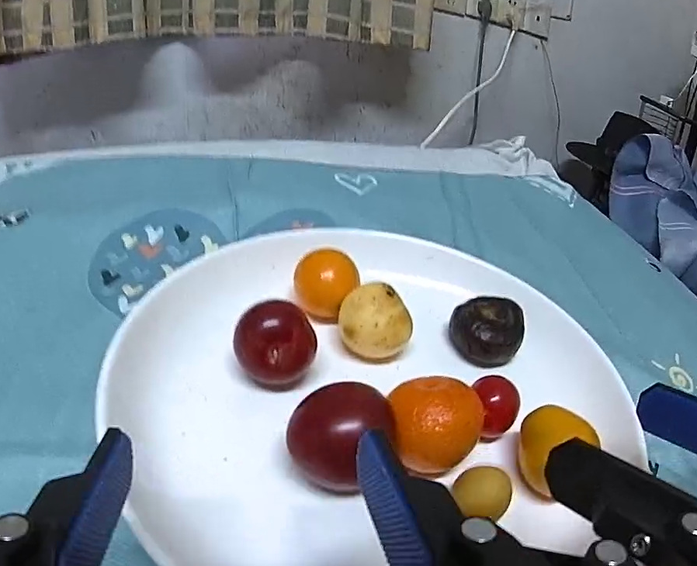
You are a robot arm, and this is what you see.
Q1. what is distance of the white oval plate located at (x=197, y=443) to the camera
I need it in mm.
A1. It's 186 millimetres away.

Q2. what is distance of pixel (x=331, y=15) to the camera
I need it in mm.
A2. It's 729 millimetres away.

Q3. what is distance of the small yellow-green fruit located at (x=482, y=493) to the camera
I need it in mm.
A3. It's 163 millimetres away.

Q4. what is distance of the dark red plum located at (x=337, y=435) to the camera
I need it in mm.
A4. It's 162 millimetres away.

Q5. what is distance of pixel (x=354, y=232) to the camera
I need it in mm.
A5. It's 305 millimetres away.

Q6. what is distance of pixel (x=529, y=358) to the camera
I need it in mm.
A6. It's 268 millimetres away.

